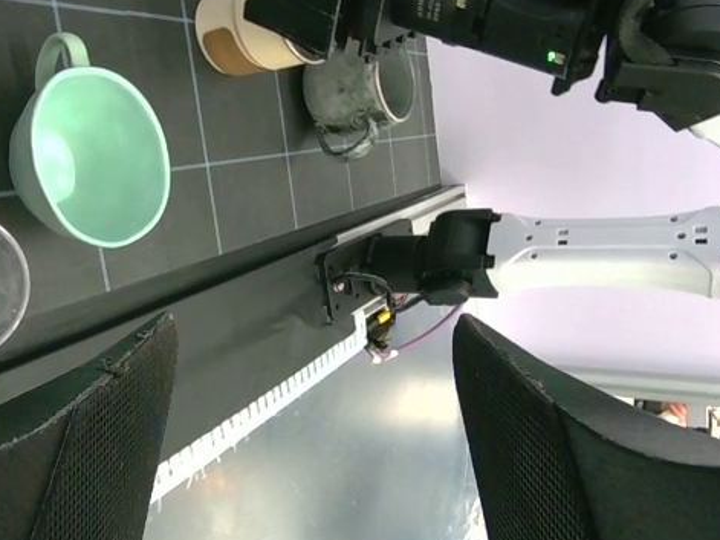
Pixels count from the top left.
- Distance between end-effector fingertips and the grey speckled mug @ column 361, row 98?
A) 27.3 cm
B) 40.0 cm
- B
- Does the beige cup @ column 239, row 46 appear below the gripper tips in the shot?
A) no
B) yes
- A
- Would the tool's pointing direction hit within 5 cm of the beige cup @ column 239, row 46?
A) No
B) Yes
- A
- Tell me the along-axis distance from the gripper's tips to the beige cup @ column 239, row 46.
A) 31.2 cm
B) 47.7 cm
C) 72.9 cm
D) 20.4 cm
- A
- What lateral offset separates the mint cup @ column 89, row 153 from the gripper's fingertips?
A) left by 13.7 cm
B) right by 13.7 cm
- A
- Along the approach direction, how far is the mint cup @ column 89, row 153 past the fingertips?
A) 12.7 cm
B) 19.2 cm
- B
